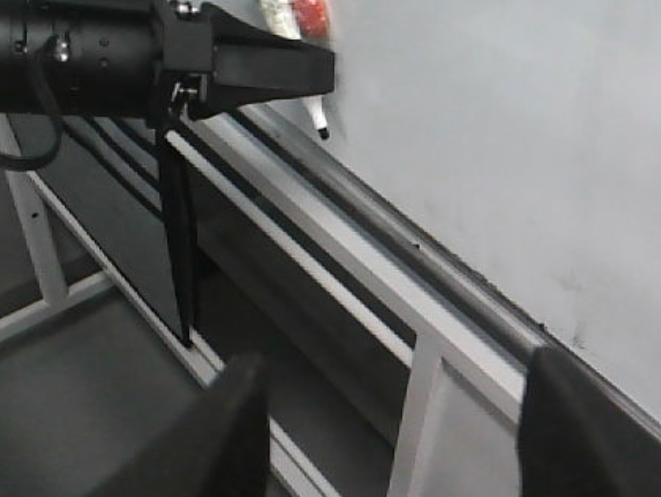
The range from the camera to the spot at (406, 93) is 36 cm.
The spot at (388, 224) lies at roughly 42 cm from the camera.
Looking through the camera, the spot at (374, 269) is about 46 cm away.
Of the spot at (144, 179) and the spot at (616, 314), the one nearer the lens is the spot at (616, 314).
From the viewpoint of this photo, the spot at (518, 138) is 32 cm away.
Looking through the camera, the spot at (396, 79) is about 36 cm away.
